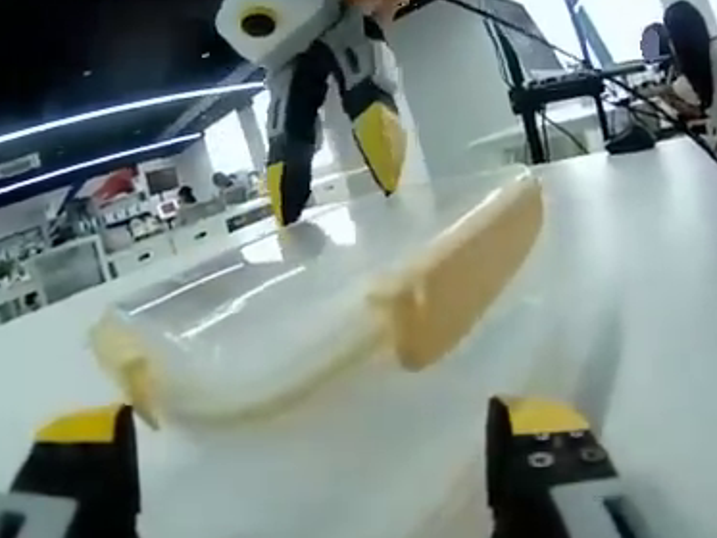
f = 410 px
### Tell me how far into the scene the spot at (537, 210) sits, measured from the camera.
Around 17.0 cm.

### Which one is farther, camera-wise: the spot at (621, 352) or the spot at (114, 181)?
The spot at (114, 181), I'd say.

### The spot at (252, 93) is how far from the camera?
Roughly 485.0 cm.

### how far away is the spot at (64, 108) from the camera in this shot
353.6 cm.

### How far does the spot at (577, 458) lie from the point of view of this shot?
Close to 7.3 cm.

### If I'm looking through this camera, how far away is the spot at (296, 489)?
14.2 cm or so.

